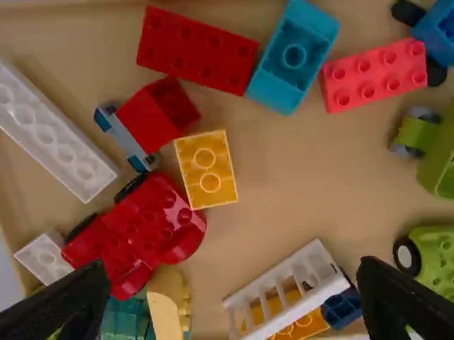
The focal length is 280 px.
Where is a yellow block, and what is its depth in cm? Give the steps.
Position in the image: (206, 171)
Edges: (198, 134), (214, 206)
Size in the image = √((214 - 198)² + (206 - 134)²) = 74 px
Real size ≈ 4.9 cm
Depth = focal length × real size / size in the image = 280 × 4.9 / 74 = 18.5 cm
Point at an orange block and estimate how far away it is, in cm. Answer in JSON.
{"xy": [301, 325], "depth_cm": 21.7}
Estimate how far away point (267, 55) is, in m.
0.16
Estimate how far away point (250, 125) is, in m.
0.19
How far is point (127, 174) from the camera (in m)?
0.20
